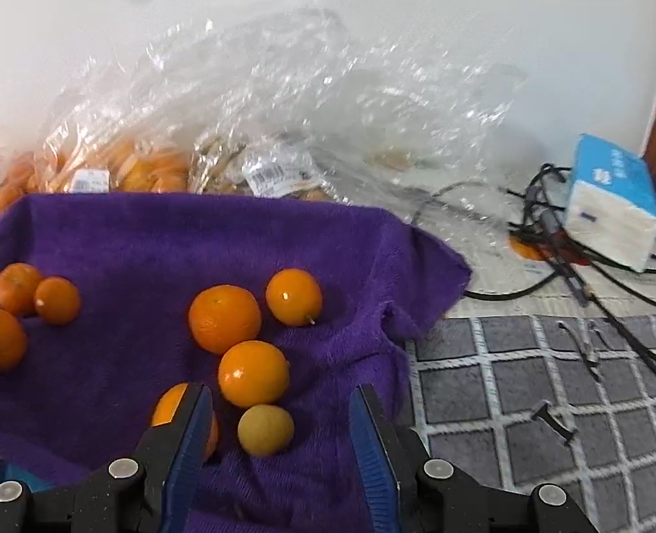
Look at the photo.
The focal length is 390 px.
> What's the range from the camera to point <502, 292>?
That's 0.251 m.
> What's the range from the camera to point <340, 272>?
That's 0.253 m.
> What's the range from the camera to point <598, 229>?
That's 0.277 m.
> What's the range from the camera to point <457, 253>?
That's 0.248 m.
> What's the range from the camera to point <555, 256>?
That's 0.277 m.
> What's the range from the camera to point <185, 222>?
That's 0.274 m.
